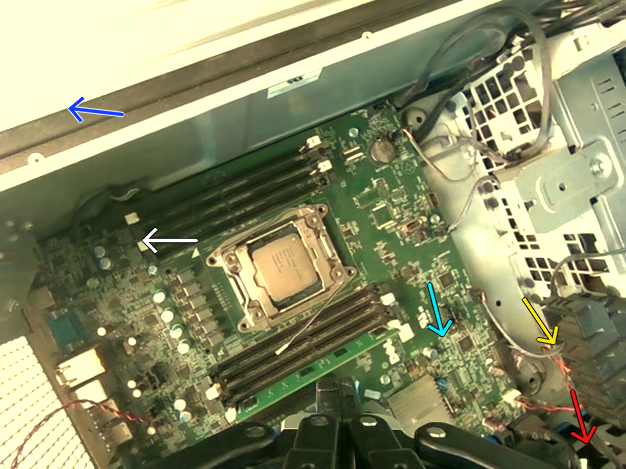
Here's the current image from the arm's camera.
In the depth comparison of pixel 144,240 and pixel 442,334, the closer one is pixel 144,240.
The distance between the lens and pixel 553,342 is 364mm.
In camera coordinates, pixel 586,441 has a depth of 325mm.
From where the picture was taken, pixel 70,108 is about 138mm away.
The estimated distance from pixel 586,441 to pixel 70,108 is 430mm.
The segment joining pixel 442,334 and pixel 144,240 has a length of 249mm.
